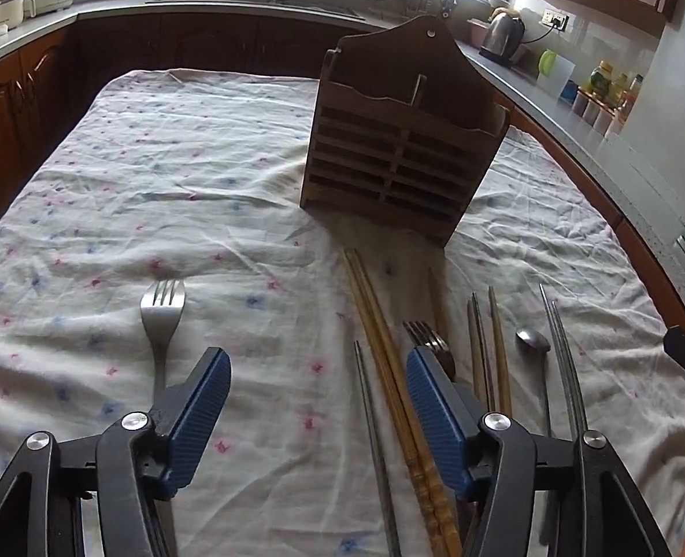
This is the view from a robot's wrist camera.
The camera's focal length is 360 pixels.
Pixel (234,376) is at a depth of 20 cm.
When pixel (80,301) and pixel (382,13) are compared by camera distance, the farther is pixel (382,13).
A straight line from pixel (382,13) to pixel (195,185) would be 150 cm long.
